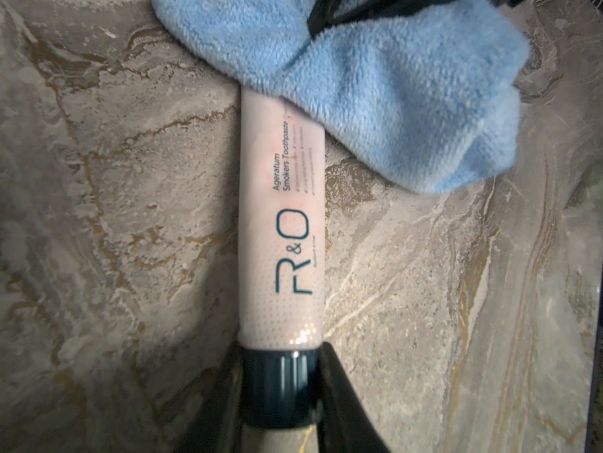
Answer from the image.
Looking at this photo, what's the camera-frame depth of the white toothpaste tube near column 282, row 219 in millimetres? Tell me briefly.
I'd estimate 96 mm.
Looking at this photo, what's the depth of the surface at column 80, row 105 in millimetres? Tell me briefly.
I'd estimate 103 mm.
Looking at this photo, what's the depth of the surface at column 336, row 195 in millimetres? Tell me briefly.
I'd estimate 137 mm.
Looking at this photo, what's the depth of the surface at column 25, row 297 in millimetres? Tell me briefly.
I'd estimate 85 mm.
